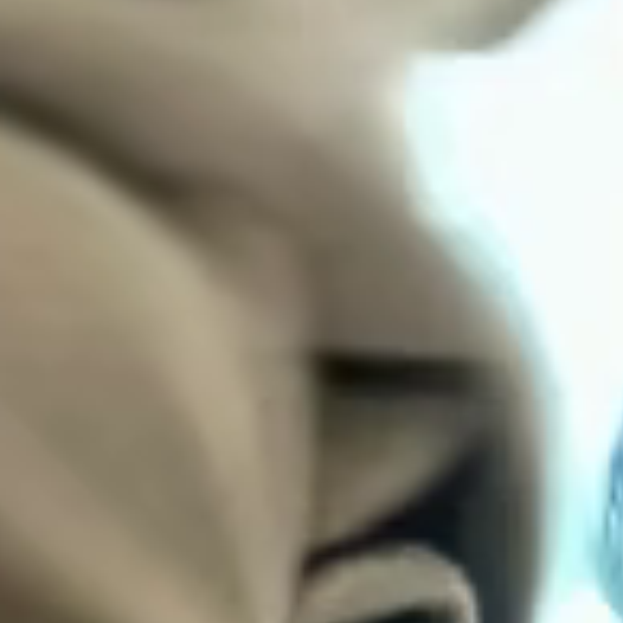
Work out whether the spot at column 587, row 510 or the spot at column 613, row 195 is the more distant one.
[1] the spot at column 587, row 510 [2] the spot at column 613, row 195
[2]
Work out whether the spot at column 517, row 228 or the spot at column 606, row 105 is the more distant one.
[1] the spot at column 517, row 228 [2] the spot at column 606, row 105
[2]
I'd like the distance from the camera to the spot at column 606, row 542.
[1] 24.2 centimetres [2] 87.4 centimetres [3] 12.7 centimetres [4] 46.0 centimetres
[2]
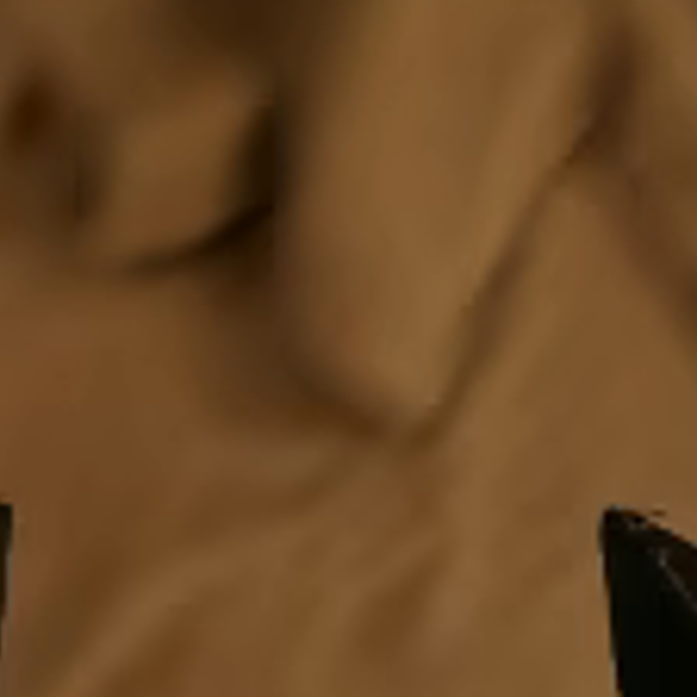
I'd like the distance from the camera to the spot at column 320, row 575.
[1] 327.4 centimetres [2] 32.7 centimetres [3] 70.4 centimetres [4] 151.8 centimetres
[2]
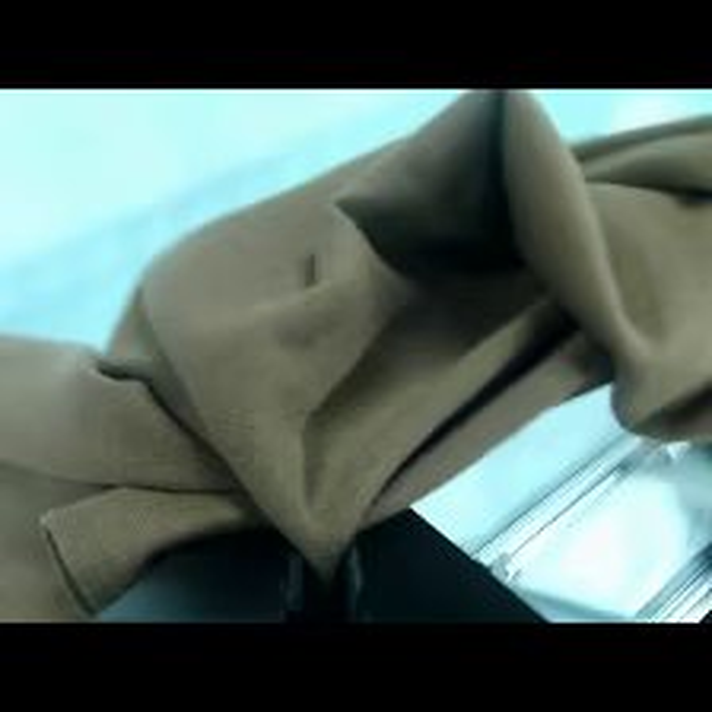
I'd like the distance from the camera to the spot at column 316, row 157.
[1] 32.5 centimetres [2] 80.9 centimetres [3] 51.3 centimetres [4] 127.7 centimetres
[3]
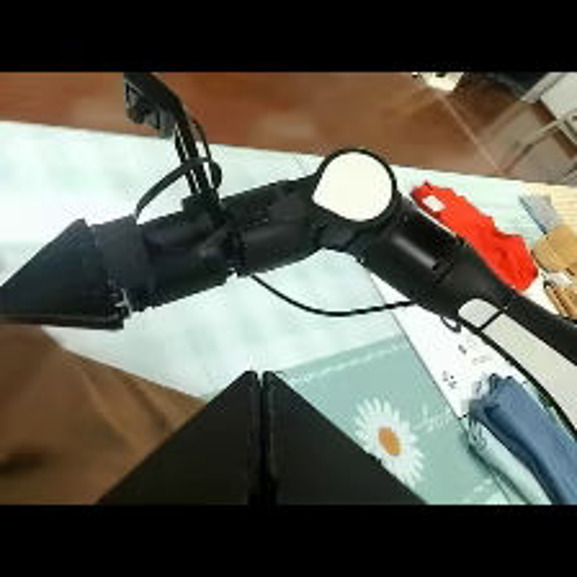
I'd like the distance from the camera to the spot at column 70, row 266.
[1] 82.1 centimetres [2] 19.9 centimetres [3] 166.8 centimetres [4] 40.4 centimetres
[4]
